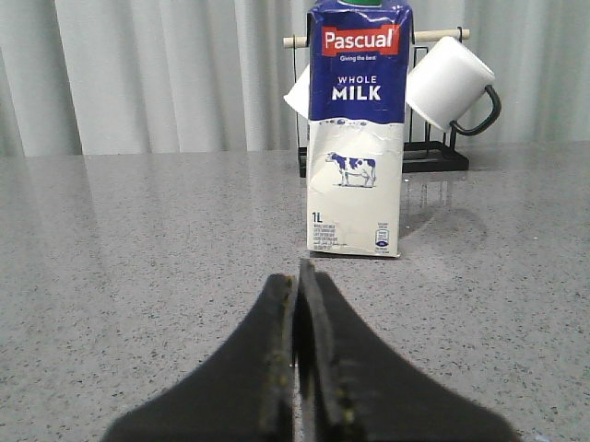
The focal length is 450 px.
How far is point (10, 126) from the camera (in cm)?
79.9
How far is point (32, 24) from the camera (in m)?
0.73
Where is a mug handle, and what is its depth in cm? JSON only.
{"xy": [496, 105], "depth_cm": 54.7}
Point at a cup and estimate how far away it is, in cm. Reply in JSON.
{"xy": [449, 78], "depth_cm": 53.9}
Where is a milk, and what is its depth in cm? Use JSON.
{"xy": [359, 43], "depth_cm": 31.9}
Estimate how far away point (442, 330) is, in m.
0.28
